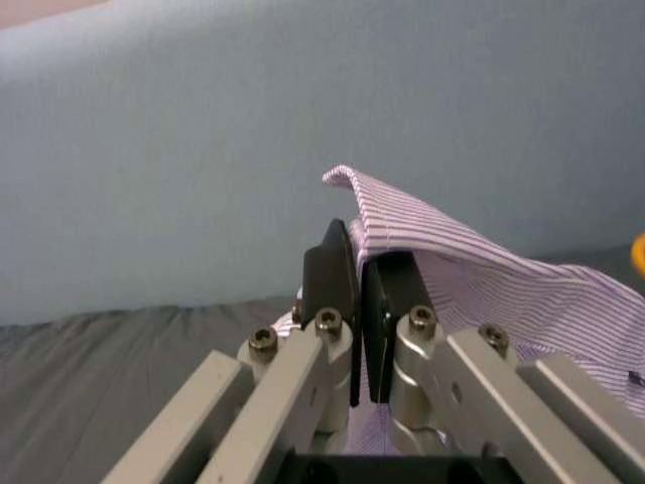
- Please compare the spot at (232,311) and the spot at (613,151) and say which is nearer to the camera.
- The spot at (613,151) is closer.
- From the camera's point of view, is the spot at (549,97) more than 200 millimeters away?
- Yes.
- distance from camera to the spot at (556,77)? Roughly is fine.
- It's about 412 millimeters away.
